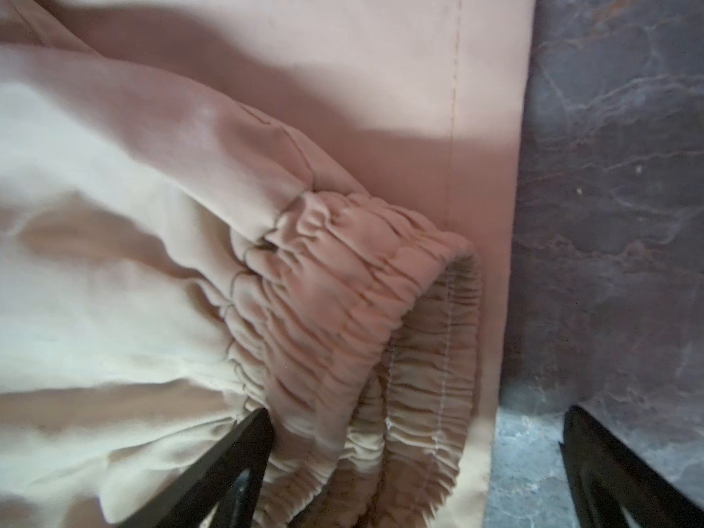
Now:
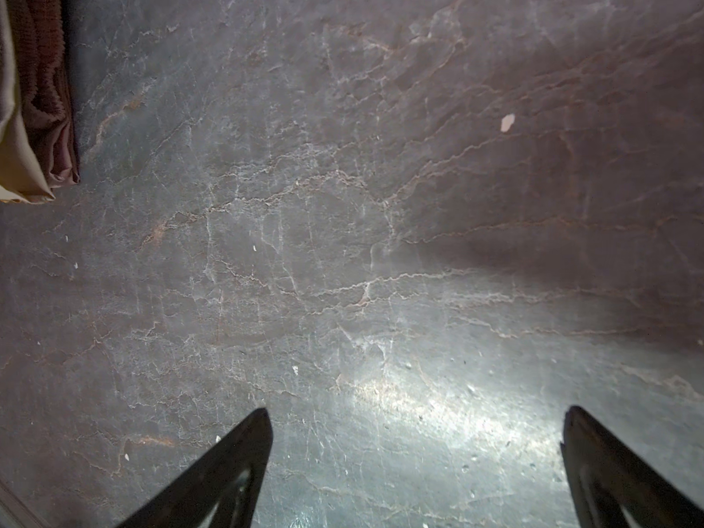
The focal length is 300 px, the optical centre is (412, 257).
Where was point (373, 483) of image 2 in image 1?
hidden
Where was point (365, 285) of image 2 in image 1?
hidden
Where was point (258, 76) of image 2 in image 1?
out of view
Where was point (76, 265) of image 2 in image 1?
out of view
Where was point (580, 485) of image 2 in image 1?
on the gripper
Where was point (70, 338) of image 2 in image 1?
out of view
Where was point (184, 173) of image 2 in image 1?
out of view
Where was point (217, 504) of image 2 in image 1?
on the gripper
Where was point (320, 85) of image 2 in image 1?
out of view
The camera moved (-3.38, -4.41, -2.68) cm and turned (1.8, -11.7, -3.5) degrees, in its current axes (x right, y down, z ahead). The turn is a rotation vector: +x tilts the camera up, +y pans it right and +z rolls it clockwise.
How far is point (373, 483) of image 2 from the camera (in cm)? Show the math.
In image 1: hidden, so can't triangulate
Depth ≈ 17.7 cm
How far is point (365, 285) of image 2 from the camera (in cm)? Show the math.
In image 1: hidden, so can't triangulate
Depth ≈ 17.0 cm
